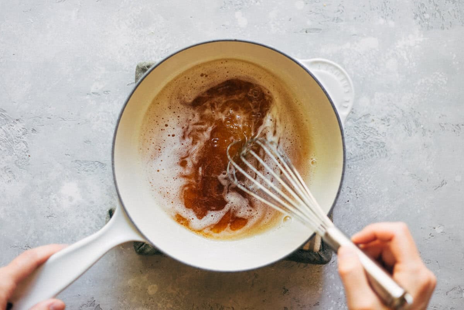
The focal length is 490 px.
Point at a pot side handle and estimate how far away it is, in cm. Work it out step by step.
Position in the image: (333, 83)
Endpoints: (316, 58), (350, 110)
Size in the image = √((350 - 316)² + (110 - 58)²) = 62 px
Real size ≈ 5.2 cm
Depth = focal length · real size / size in the image = 490 · 5.2 / 62 = 41.1 cm
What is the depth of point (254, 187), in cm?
43.9
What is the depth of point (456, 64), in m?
0.454
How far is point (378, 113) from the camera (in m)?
0.446
